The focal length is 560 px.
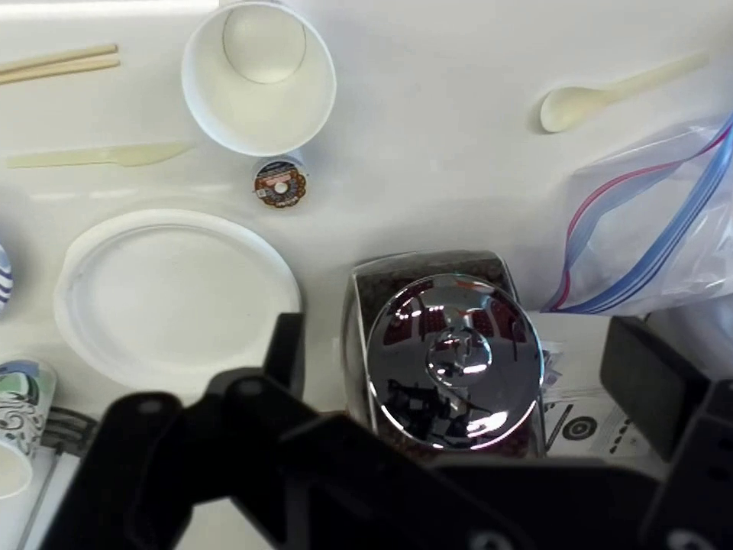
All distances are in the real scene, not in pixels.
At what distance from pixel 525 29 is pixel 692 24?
13.2 centimetres

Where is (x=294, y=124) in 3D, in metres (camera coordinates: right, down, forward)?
(-0.047, -0.098, 0.363)

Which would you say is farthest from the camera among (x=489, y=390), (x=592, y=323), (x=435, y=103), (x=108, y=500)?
(x=592, y=323)

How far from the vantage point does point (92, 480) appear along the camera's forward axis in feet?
0.28

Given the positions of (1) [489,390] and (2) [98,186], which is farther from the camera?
(2) [98,186]

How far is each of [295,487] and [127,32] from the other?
40.1 cm

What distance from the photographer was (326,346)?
1.940ft

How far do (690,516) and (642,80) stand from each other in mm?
470

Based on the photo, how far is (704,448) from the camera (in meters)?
0.09

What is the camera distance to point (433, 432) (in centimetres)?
41.0

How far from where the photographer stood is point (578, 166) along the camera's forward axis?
505 mm

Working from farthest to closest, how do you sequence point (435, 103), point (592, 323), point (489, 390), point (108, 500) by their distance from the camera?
point (592, 323), point (435, 103), point (489, 390), point (108, 500)

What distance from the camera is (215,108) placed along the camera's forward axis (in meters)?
0.35

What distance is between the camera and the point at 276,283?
51.9 centimetres

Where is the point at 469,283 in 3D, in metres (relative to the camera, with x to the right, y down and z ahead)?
(0.078, 0.007, 0.432)

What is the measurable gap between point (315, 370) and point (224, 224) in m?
0.21

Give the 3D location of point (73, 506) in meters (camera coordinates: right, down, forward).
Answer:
(-0.043, 0.034, 0.081)

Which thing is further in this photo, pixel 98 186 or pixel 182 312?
pixel 182 312

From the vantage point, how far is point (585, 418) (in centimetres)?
69.5

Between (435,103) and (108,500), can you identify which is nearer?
(108,500)

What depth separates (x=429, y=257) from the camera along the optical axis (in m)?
0.52

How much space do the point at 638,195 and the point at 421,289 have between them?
0.19 meters
